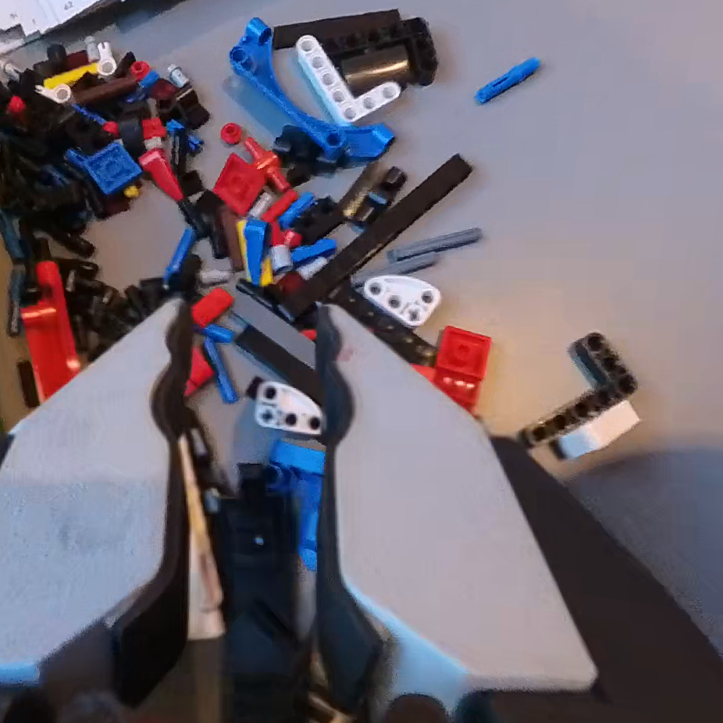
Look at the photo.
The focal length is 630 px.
**Question:** Estimate the true distance between the small blue pin located at x=507, y=80 and the spot at pixel x=51, y=283. Give it in mm.
**Answer:** 178

**Question:** How far off is the spot at pixel x=589, y=464 from the spot at pixel x=343, y=496 in mm?
**Answer:** 160

**Question:** The black bent beam located at x=620, y=380 or the spot at pixel x=525, y=536: which one is nearer the camera?
**Answer:** spot at pixel x=525, y=536

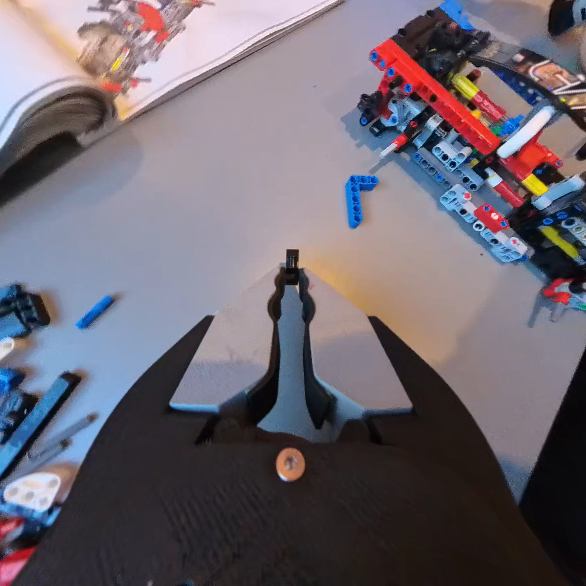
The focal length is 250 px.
**Question:** Estimate the true distance between the spot at pixel x=29, y=519 and the open instruction booklet located at x=222, y=41. Give it in mm.
**Answer:** 341

**Question:** How far off is the half-built car model located at x=482, y=139 from the spot at pixel x=65, y=307 in mm?
**Answer:** 285

**Question:** The open instruction booklet located at x=222, y=41 or the small black pin located at x=291, y=258: which one is nearer the camera?
**Answer:** small black pin

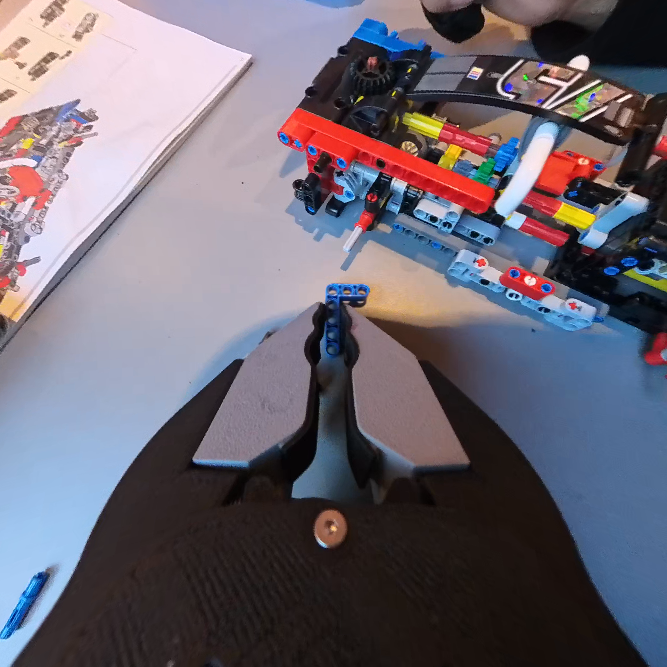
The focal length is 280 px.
**Question:** Estimate the true distance between the open instruction booklet located at x=90, y=144 and the blue L-shaped beam located at x=347, y=290. Give it in mm.
**Answer:** 207

**Question:** How far off is the spot at pixel x=212, y=303 from the partly built car model located at x=397, y=162 in mm?
**Answer:** 121

**Question:** The open instruction booklet located at x=90, y=144 or the spot at pixel x=212, y=303: which one is nearer the camera?
**Answer:** spot at pixel x=212, y=303

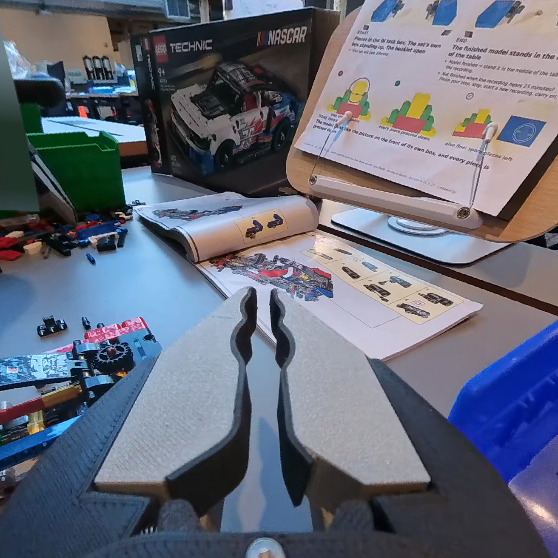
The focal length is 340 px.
**Question:** Estimate the true distance between the open instruction booklet located at x=363, y=292 and the sheet stand located at x=474, y=72. Give it in mm.
**Answer:** 253

**Question:** How far off is the spot at pixel x=535, y=247 from the spot at pixel x=540, y=173 in mm?
**Answer:** 178

**Question:** The open instruction booklet located at x=363, y=292 or the spot at pixel x=443, y=233: which one is nearer the camera?
**Answer:** open instruction booklet located at x=363, y=292

